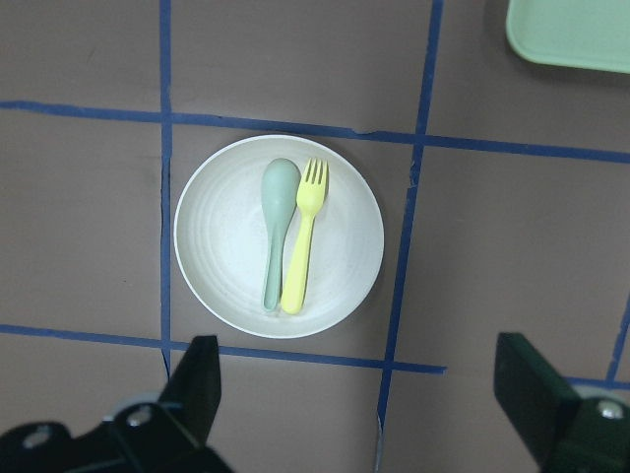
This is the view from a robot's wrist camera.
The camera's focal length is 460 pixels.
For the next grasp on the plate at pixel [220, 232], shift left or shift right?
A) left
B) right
A)
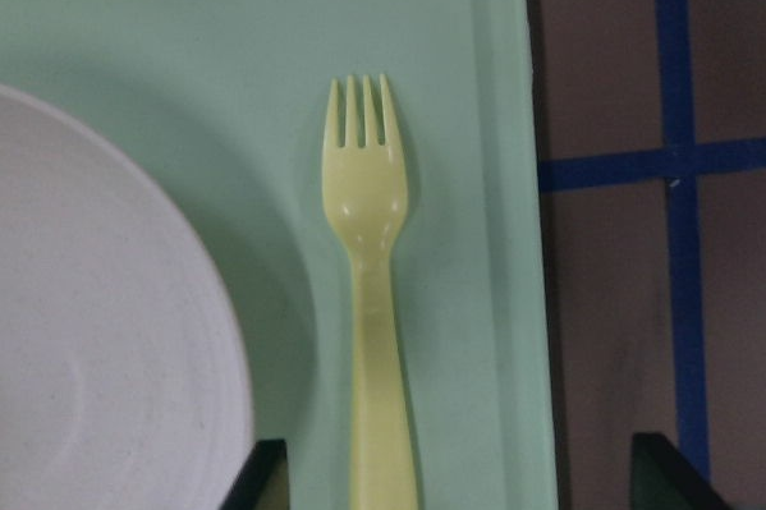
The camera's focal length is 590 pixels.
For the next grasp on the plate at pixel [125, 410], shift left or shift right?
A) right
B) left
B)
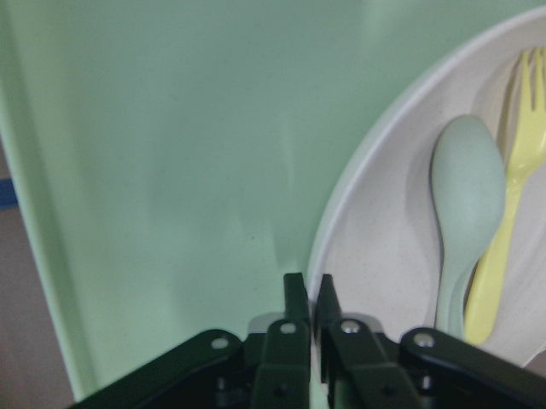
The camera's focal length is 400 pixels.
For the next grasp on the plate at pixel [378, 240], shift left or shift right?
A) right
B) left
A)
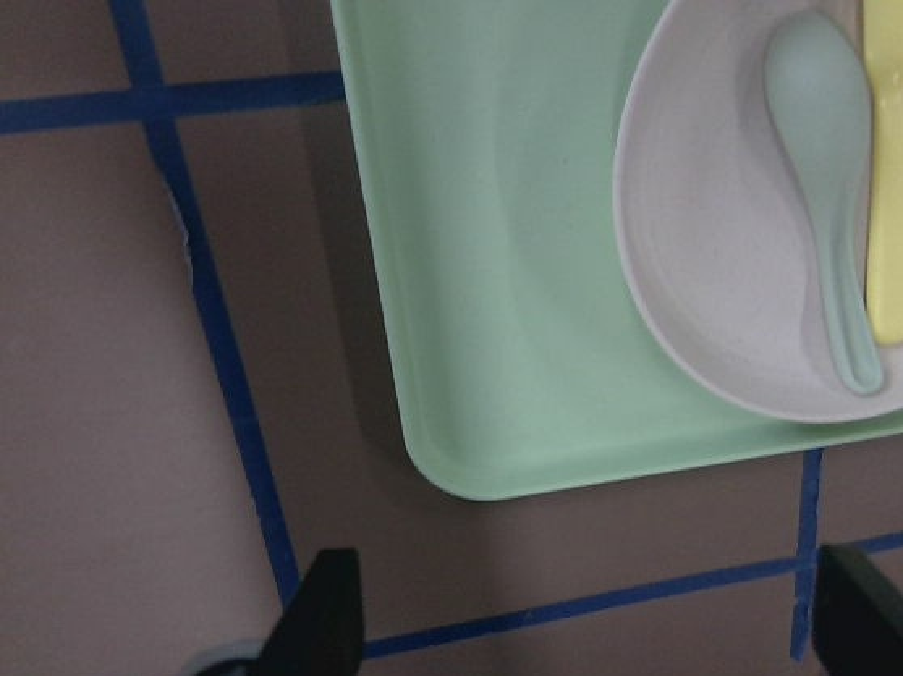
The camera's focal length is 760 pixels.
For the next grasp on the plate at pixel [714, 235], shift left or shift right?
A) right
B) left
A)
